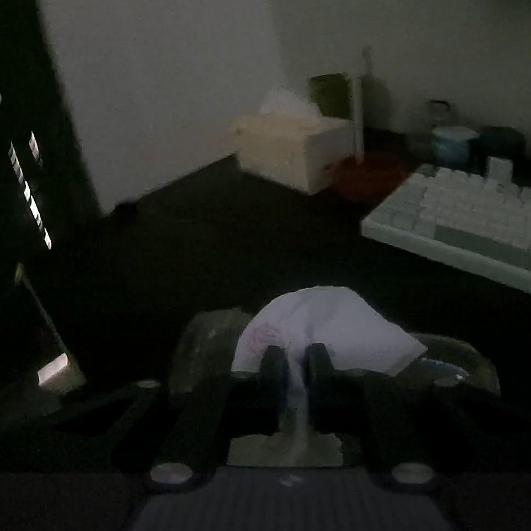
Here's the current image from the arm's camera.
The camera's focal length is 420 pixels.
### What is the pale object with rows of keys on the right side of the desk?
It is a computer keyboard.

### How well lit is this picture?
Very dim, dark and grainy.

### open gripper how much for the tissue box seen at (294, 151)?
Approx. 9.1 cm

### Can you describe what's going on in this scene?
A dark gripper is positioned at a thin white piece of material that looks like tissue or a bag, with a clear container around it. Behind it, a dark desk holds a pale box with tissue sticking out, a keyboard, a reddish dish and a few small items near a plain wall.

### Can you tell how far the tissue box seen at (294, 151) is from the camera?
Approx. 47.5 cm

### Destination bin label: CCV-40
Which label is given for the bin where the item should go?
The destination bin is labelled CCV-40.

